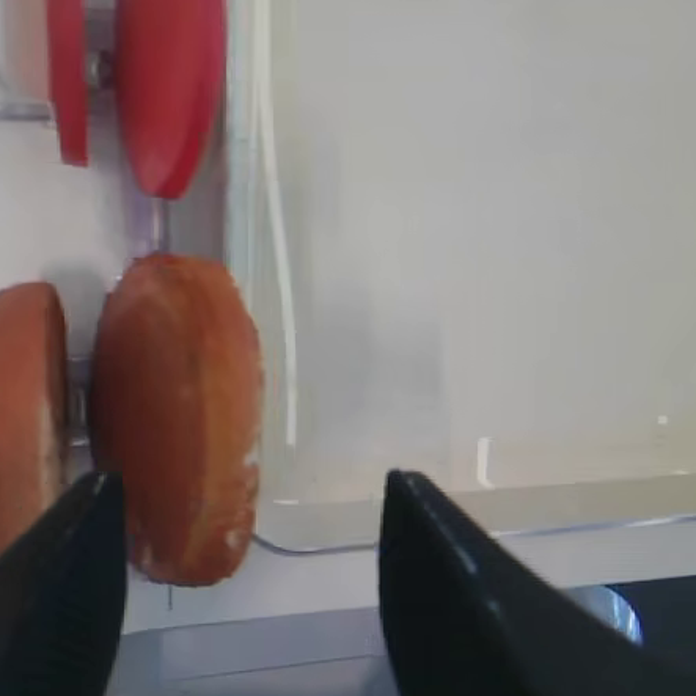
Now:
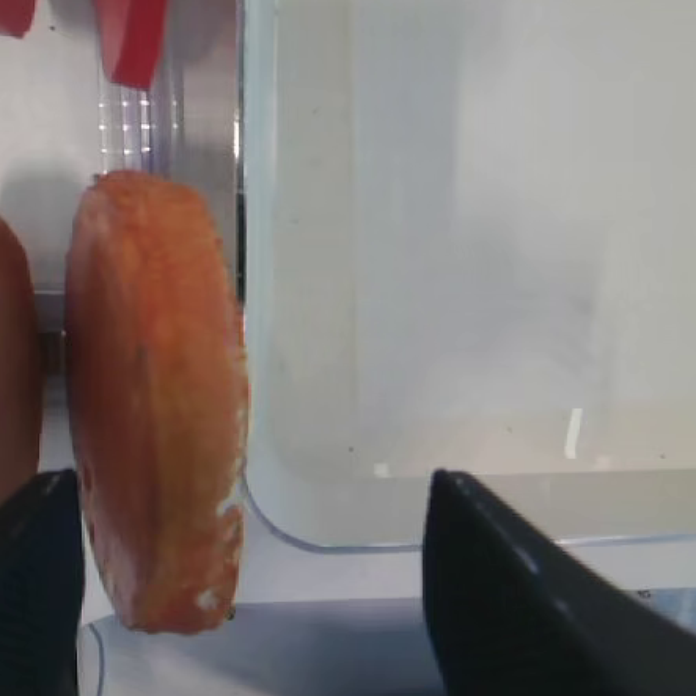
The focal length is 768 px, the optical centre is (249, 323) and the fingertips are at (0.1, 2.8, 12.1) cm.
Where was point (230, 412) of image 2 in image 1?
[253, 392]
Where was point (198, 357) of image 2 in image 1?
[233, 357]
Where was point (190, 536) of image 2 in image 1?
[227, 480]
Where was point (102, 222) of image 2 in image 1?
[150, 284]
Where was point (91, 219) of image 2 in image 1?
[137, 285]
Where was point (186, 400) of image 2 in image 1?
[227, 383]
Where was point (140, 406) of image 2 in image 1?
[190, 393]
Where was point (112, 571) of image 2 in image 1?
[149, 543]
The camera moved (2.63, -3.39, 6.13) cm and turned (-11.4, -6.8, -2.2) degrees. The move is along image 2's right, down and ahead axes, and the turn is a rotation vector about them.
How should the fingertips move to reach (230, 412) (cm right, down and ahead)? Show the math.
In image 1: (253, 392)
Lens distortion: small
Corrected for the turn = (253, 392) rotated by (11.4, 6.8, 2.2) degrees = (345, 240)
Parallax in y = 240 - 412 = -172 px
Pixels from centre = 240 - 323 = -83 px
Depth = (focal length · move down - pixels from centre · move ahead) / parallax = (768 · (-3.39) - (-83) · 6.13) / (-172) = (-2603.52 - (-508.79)) / (-172) = -2094.73 / (-172) = 12.2 cm
Right of the camera = (x - centre x) · depth / focal length = (230 - 249) · 12.2 / 768 = -0.3 cm
Down from the camera = (y - centre y) · depth / focal length = (412 - 323) · 12.2 / 768 = 1.4 cm
Offset = (right, down, depth) - fingertips = (-0.3, 1.4, 12.2) - (0.1, 2.8, 12.1) = (-0.4, -1.4, 0.1) cm
Between the fingers? maybe
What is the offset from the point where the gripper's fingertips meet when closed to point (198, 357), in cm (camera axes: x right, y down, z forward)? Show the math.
In image 1: (233, 357)
Lens distortion: small
Corrected for the turn = (233, 357) rotated by (11.4, 6.8, 2.2) degrees = (327, 204)
Parallax in y = 204 - 357 = -153 px
Pixels from centre = 204 - 323 = -119 px
Depth = (focal length · move down - pixels from centre · move ahead) / parallax = (768 · (-3.39) - (-119) · 6.13) / (-153) = (-2603.52 - (-729.47)) / (-153) = -1874.05 / (-153) = 12.2 cm
Right of the camera = (x - centre x) · depth / focal length = (198 - 249) · 12.2 / 768 = -0.8 cm
Down from the camera = (y - centre y) · depth / focal length = (357 - 323) · 12.2 / 768 = 0.5 cm
Offset = (right, down, depth) - fingertips = (-0.8, 0.5, 12.2) - (0.1, 2.8, 12.1) = (-0.9, -2.3, 0.1) cm
Between the fingers? no
